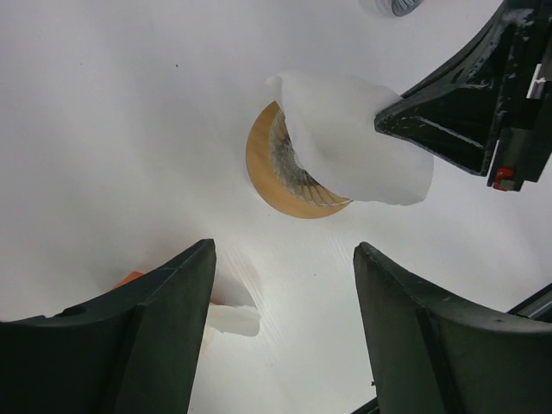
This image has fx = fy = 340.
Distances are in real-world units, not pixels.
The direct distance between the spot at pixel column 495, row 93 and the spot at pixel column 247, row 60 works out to 350 mm.
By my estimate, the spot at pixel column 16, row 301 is 396 mm from the camera.
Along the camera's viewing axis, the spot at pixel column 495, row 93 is 164 mm out.
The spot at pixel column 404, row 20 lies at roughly 494 mm from the camera.
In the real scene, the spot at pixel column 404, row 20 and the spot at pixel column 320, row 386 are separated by 548 mm, point to point.
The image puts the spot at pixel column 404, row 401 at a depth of 87 mm.
